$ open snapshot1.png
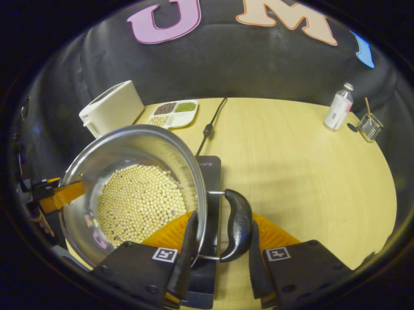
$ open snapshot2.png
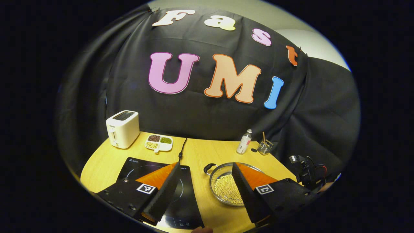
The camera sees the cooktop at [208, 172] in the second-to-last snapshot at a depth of 0.223 metres.
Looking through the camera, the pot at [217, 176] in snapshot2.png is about 0.353 metres away.
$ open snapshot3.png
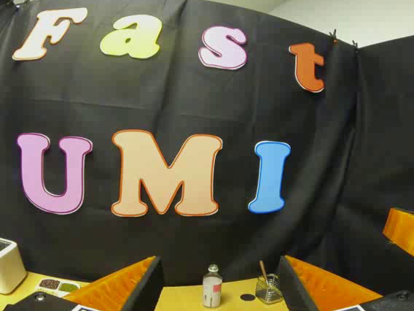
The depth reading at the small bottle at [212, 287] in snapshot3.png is 0.579 metres.
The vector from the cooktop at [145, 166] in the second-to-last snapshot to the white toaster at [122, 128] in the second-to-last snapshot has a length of 0.225 metres.
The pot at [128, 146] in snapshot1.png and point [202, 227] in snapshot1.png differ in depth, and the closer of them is point [202, 227] in snapshot1.png.
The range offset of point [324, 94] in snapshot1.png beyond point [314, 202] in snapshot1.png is 0.163 metres.
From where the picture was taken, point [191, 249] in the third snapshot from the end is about 0.078 metres away.
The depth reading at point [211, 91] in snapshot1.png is 0.462 metres.
